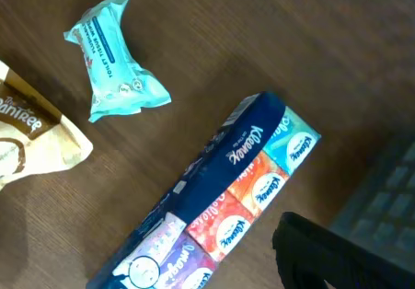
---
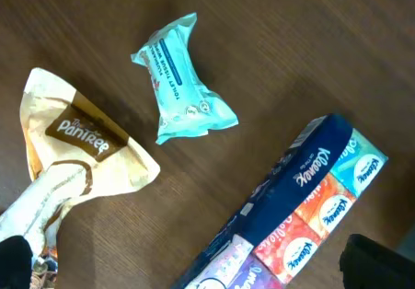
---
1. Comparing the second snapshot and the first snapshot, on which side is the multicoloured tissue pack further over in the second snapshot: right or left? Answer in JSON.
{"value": "right"}
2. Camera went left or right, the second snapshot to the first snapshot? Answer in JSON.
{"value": "right"}
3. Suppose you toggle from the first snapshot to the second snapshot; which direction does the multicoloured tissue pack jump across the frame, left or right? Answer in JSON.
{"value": "right"}
